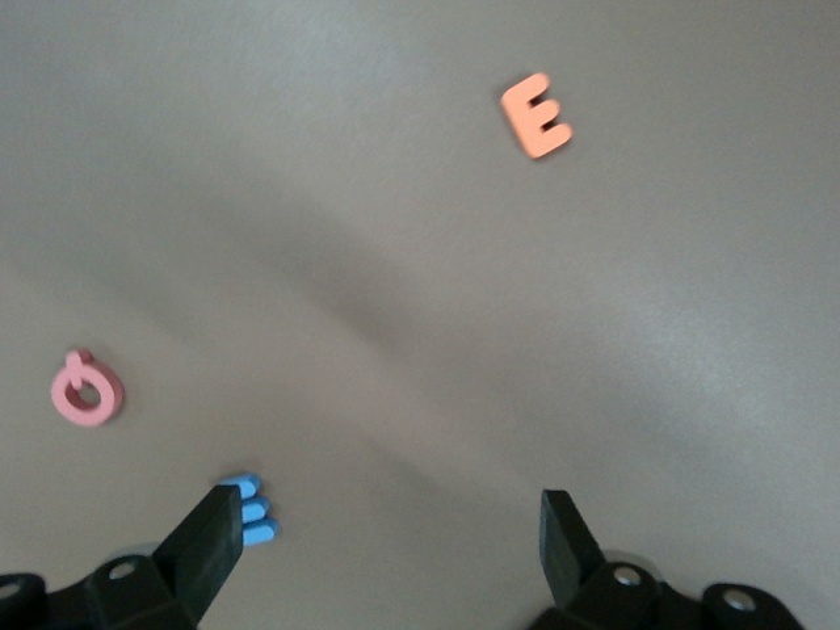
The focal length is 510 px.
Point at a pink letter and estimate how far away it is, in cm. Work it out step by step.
Location: (87, 390)
Endpoints: (59, 370), (114, 414)
Size in the image = sqrt((114 - 59)**2 + (414 - 370)**2) = 70 px
True size ~ 3.5 cm
Depth = focal length * true size / size in the image = 510 * 3.5 / 70 = 25.5 cm
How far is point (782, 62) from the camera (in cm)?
22.0
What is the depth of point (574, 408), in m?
0.258
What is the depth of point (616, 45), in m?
0.219
